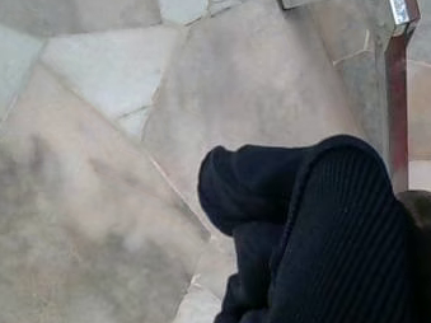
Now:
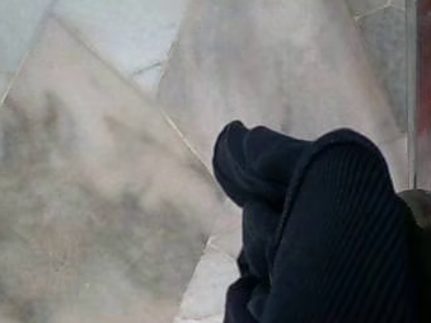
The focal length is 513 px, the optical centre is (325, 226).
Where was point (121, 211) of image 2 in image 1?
[106, 252]
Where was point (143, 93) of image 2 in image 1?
[128, 136]
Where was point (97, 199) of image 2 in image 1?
[82, 240]
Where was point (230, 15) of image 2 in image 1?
[213, 61]
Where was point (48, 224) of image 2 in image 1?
[33, 265]
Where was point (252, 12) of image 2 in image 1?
[234, 57]
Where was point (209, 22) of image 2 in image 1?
[192, 67]
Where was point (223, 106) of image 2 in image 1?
[206, 148]
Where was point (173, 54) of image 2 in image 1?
[158, 98]
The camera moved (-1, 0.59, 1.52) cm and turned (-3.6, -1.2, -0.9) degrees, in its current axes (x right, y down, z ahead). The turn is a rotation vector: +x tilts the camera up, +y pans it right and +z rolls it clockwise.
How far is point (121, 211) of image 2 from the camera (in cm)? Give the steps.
Match in image 1: (106, 252)
Lens distortion: small
With the camera's turn undone = (106, 252) rotated by (3.6, 1.2, 0.9) degrees = (119, 216)
Disparity in y = 216 - 211 = 5 px, too small to triangulate
Depth by eye ≈ 64.8 cm
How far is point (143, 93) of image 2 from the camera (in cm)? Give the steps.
Match in image 1: (128, 136)
Lens distortion: small
With the camera's turn undone = (128, 136) rotated by (3.6, 1.2, 0.9) degrees = (139, 100)
Disparity in y = 100 - 93 = 7 px, too small to triangulate
Depth by eye ≈ 66.6 cm
